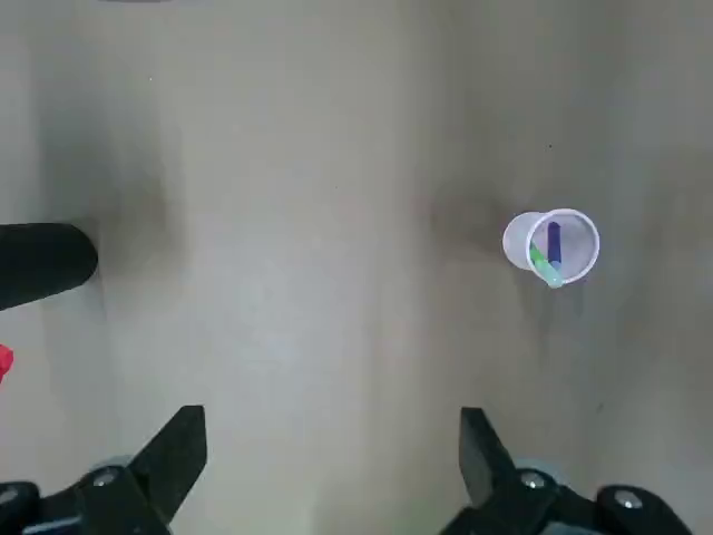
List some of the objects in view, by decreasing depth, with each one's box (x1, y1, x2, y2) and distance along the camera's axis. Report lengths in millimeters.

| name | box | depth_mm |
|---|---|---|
| blue marker | [547, 222, 561, 270] | 587 |
| white plastic cup | [502, 208, 599, 284] | 546 |
| green marker | [529, 243, 564, 289] | 523 |
| black cylindrical object | [0, 223, 98, 310] | 486 |
| red object | [0, 344, 13, 382] | 346 |

